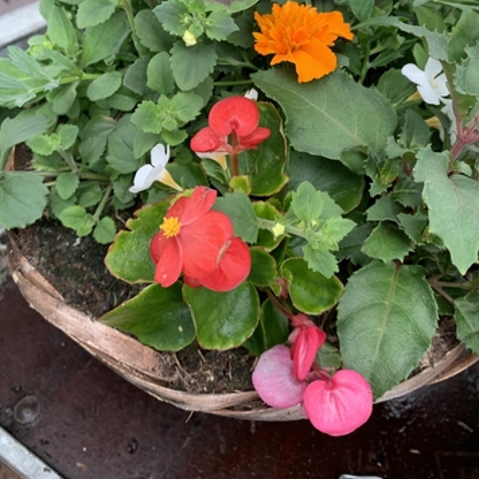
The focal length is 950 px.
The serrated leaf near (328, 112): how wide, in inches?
2.2 in

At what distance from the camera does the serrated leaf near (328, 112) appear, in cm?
60.8 cm

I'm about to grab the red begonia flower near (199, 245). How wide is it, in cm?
5.3 cm

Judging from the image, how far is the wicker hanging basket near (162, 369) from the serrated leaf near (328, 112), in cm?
19.3 cm

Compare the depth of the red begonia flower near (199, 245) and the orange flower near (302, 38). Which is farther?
The orange flower

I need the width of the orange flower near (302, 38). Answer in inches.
2.2 in

